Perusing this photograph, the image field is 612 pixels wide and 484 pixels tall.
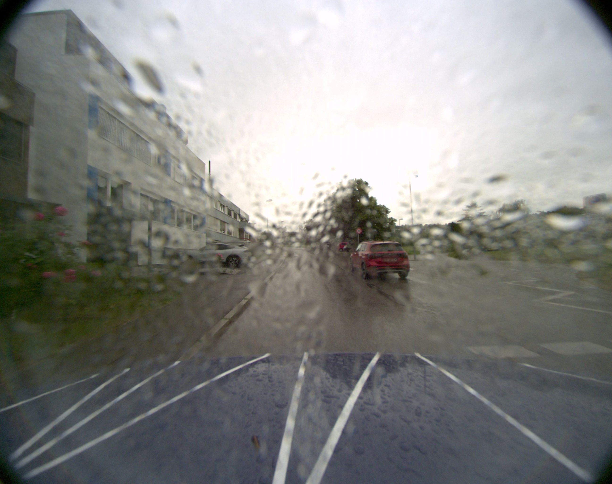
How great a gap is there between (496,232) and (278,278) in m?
65.8

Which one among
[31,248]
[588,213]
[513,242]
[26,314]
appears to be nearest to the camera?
[31,248]

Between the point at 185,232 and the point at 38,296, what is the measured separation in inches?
515

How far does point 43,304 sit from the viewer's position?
3670 mm

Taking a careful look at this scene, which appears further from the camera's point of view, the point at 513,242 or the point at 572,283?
the point at 513,242

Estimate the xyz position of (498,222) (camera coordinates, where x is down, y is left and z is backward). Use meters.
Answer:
(-5.89, -50.33, -56.53)

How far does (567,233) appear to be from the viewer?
47.8m

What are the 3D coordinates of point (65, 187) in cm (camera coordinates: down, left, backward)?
(-226, 969, -860)

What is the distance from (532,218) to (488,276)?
64.0 metres

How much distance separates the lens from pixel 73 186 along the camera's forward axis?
8.62m

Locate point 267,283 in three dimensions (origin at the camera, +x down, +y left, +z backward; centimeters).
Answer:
(159, 165, -886)

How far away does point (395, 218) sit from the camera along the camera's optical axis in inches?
1024

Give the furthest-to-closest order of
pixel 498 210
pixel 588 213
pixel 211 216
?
1. pixel 498 210
2. pixel 211 216
3. pixel 588 213

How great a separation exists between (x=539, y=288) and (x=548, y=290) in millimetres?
227

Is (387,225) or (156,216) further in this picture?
(387,225)

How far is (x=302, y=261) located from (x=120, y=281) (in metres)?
14.6

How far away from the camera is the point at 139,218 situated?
399 inches

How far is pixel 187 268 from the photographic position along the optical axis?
13525 millimetres

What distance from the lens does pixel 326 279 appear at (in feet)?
32.5

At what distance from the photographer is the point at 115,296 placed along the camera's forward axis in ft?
18.3

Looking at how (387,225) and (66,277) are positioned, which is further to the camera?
(387,225)

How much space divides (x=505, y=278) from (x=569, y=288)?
2204 mm

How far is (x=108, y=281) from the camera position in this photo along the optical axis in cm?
557
